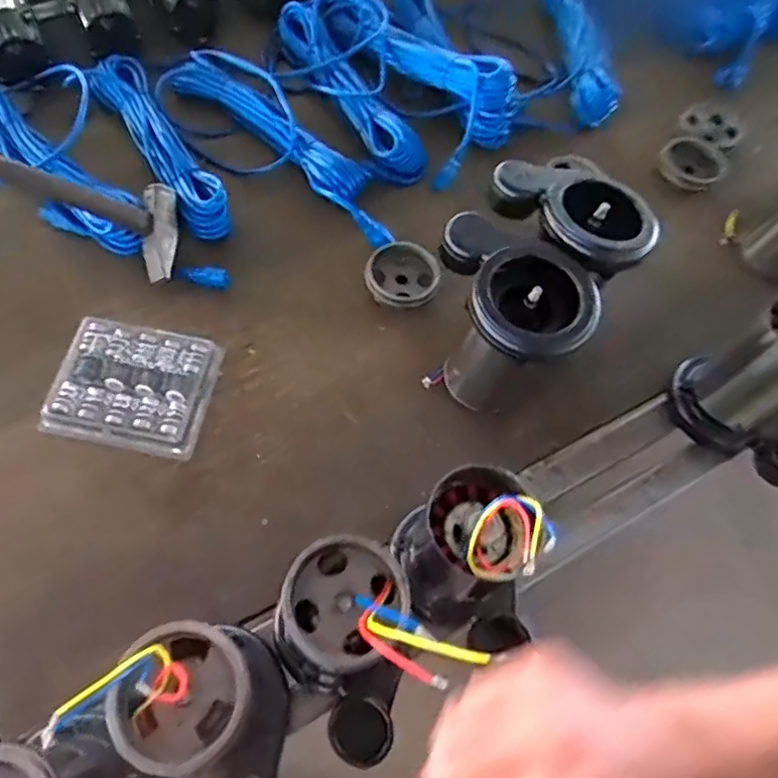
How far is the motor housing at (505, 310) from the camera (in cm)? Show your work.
Opposite edges: (475, 212), (475, 411)
Physical size ≈ 21.0 cm
Size in the image = 411 − 212 = 199 px
Focal length ≈ 620 px
Depth = focal length × physical size ÷ size in the image = 620 × 21.0 ÷ 199 = 65.4 cm
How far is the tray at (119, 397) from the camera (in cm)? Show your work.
Opposite edges: (56, 373), (209, 405)
Physical size ≈ 17.5 cm
Size in the image = √((209 − 56)² + (405 − 373)²) = 156 px
Depth = focal length × physical size ÷ size in the image = 620 × 17.5 ÷ 156 = 69.6 cm
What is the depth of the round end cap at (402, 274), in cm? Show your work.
Opposite edges: (363, 274), (441, 274)
Physical size ≈ 9.8 cm
Size in the image = 441 − 363 = 78 px
Depth = focal length × physical size ÷ size in the image = 620 × 9.8 ÷ 78 = 77.9 cm
